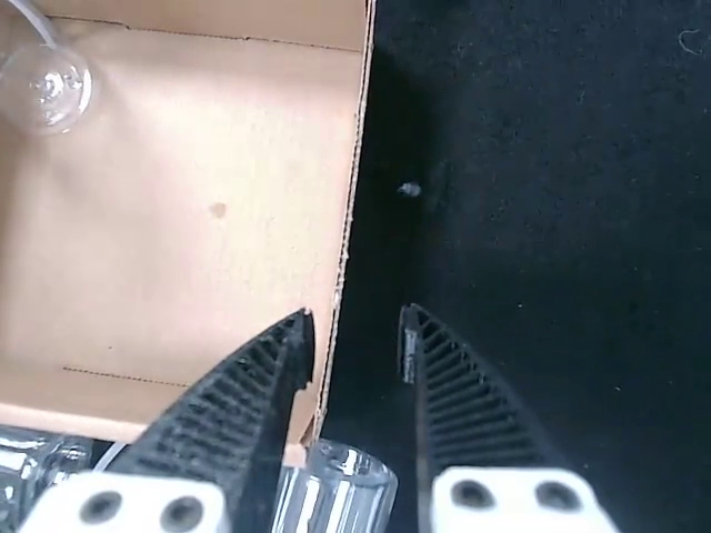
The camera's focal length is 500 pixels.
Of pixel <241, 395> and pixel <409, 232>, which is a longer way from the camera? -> pixel <409, 232>
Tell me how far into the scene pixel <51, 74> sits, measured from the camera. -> ~0.199 m
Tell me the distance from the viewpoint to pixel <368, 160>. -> ~0.193 m
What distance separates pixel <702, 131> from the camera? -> ~0.191 m
